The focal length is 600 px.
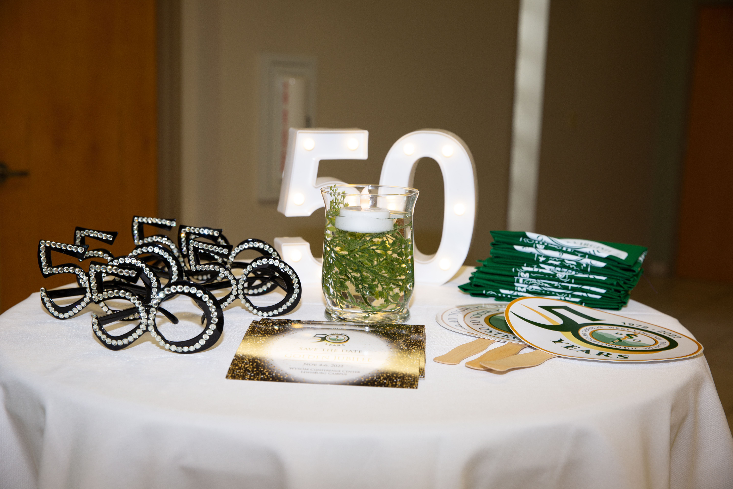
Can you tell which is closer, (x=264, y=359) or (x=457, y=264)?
(x=264, y=359)

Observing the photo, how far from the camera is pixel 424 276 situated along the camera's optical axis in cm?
125

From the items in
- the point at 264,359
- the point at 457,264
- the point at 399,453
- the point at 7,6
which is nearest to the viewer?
the point at 399,453

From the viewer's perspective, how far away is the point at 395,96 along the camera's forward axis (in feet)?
10.2

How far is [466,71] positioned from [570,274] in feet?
8.32

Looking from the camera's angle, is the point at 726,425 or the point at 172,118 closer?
the point at 726,425

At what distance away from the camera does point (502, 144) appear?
3.68 metres

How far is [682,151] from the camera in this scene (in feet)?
16.9

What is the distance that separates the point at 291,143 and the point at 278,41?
1600 mm

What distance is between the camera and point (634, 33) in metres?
4.82

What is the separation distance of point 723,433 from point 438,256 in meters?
0.59

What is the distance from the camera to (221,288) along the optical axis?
1.07 metres

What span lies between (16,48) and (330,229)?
80.0 inches

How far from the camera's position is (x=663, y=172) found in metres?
5.29

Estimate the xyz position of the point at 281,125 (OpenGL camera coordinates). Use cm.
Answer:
(-39, 54, -273)

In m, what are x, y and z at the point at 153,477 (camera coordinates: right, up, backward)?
(-0.23, -0.25, -0.64)

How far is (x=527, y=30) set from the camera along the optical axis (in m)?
3.97

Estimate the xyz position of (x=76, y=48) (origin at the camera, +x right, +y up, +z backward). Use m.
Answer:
(-1.19, 0.80, -2.45)

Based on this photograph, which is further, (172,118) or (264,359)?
(172,118)

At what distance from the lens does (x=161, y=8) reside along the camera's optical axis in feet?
8.44

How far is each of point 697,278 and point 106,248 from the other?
15.8ft

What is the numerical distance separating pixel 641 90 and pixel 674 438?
4.86 metres

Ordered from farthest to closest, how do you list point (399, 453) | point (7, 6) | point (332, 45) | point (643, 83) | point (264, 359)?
point (643, 83) > point (332, 45) > point (7, 6) > point (264, 359) > point (399, 453)
